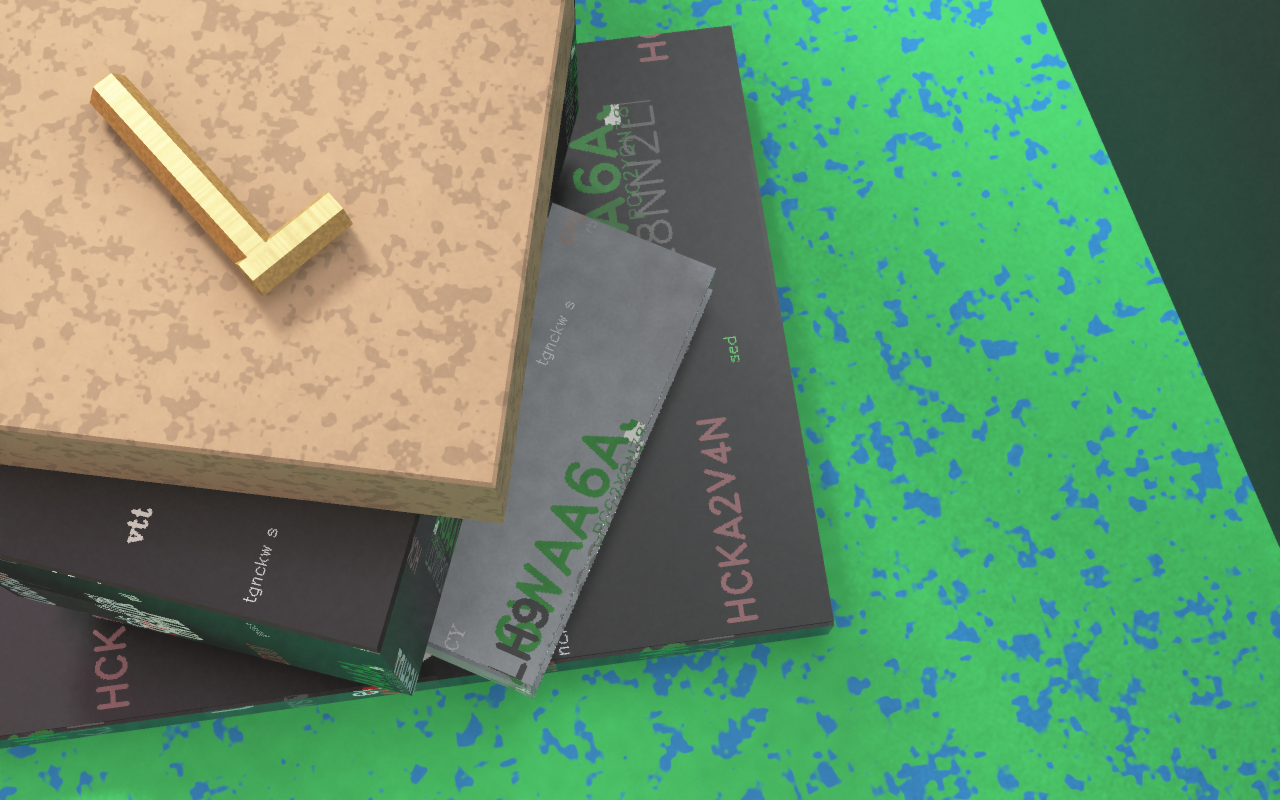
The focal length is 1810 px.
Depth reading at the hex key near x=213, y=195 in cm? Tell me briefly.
Looks like 35.4 cm.
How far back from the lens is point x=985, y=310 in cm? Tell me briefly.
I'd estimate 50.0 cm.
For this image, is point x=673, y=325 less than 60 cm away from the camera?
yes
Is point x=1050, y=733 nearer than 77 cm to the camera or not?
yes
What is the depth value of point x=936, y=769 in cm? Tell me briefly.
Maybe 46.3 cm.
